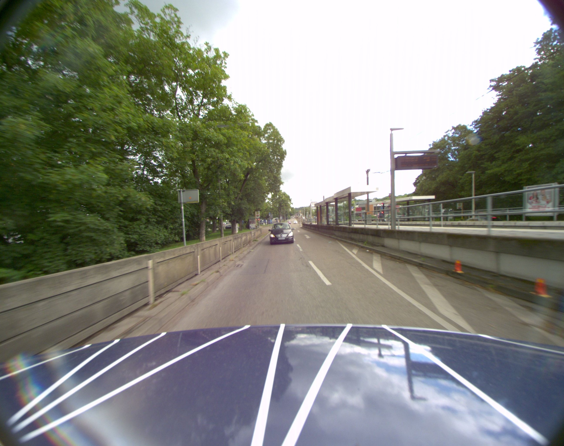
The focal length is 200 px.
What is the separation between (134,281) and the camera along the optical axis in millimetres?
3352

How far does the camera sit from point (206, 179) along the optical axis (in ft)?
45.3

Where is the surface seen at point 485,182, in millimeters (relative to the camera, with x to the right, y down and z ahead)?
(22928, -4784, 22406)

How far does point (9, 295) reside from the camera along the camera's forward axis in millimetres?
4210

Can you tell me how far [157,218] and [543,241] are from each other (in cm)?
1563

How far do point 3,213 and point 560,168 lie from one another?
32.8 meters

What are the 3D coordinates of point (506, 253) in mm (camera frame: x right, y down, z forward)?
(4494, 576, 3991)

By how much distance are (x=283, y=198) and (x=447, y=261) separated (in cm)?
7498

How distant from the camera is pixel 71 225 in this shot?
16.0ft

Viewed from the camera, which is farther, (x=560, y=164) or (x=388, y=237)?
(x=560, y=164)

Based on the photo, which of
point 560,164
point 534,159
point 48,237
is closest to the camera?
point 48,237

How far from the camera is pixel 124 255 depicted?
27.4 feet

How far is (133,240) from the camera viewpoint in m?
8.43

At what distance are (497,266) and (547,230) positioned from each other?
1064 centimetres

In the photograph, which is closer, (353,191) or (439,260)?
(439,260)

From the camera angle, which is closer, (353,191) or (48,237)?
(48,237)

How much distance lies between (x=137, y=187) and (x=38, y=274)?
5.59 metres

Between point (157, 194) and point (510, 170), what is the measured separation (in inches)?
1182

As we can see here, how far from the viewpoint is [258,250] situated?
42.1 feet

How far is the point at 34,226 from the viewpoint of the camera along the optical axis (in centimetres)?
531

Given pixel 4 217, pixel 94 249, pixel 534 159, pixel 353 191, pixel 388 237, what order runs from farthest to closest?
pixel 534 159, pixel 353 191, pixel 388 237, pixel 94 249, pixel 4 217

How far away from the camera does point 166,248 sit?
12023mm

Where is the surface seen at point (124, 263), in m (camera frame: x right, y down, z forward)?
(-6.03, 1.45, 7.52)
